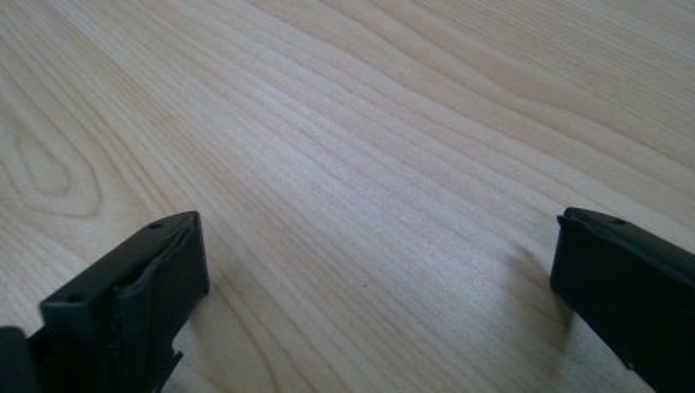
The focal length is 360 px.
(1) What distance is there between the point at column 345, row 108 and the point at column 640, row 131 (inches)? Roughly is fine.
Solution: 4 in.
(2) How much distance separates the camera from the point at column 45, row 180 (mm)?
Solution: 112 mm.
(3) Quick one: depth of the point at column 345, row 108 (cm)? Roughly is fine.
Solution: 13 cm.
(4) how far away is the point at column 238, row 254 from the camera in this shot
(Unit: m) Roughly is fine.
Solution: 0.10 m.
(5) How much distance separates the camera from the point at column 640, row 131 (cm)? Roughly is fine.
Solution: 12 cm.
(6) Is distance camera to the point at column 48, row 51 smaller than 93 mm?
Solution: No.
